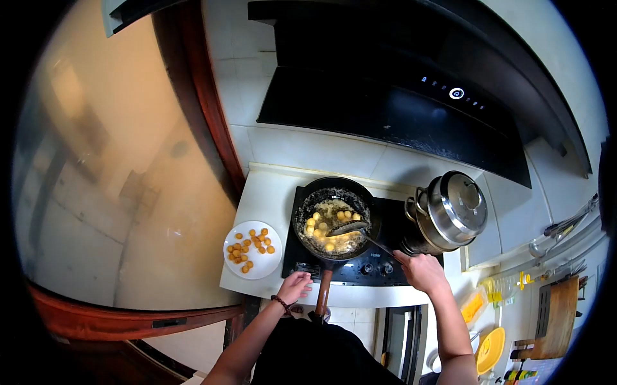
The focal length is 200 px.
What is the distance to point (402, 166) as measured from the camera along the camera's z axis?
2.711ft

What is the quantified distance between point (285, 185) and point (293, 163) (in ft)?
0.378

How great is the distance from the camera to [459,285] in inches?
28.25

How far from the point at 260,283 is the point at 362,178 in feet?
2.150

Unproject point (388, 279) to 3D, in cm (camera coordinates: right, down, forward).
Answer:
(32.5, 39.8, 75.2)

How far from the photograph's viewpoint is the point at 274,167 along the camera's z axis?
95.1 cm

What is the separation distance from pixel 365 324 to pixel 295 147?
4.644ft

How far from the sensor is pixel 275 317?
1.385 ft

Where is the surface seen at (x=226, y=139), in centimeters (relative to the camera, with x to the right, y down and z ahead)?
(-36.5, -20.4, 75.3)

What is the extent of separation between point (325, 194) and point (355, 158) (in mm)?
202

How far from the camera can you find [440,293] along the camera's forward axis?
1.035 ft

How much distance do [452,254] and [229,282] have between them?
107.2 cm

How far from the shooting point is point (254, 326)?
0.393 m

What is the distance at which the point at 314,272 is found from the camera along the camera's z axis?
2.425 feet

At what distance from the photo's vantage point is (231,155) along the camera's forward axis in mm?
831

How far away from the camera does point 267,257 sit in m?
0.752

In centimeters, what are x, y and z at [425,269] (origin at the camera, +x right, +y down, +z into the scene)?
(25.5, 18.5, 36.9)

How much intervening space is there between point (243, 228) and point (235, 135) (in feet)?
1.318
